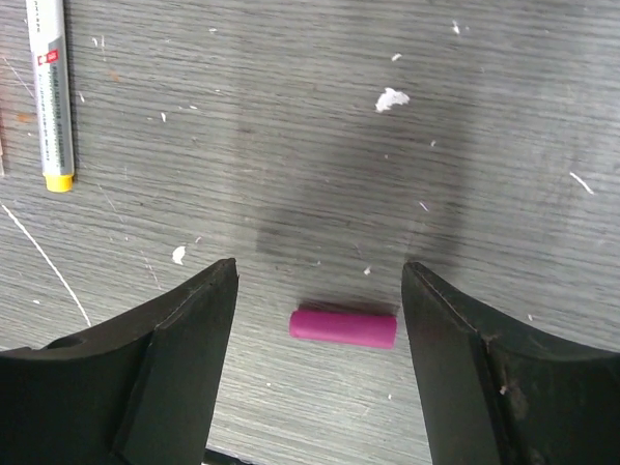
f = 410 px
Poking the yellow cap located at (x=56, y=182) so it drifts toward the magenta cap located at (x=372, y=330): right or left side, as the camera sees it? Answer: left
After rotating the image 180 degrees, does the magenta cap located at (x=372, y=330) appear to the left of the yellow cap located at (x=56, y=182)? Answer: yes
